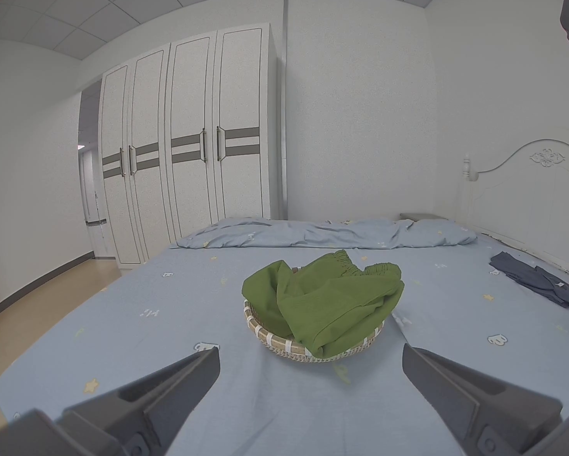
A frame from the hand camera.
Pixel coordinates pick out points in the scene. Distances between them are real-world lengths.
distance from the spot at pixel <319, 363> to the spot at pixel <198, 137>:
156cm.
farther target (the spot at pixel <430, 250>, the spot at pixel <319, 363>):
The spot at pixel <430, 250>.
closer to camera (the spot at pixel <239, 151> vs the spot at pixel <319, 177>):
The spot at pixel <239, 151>.
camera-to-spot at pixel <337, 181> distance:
184cm.
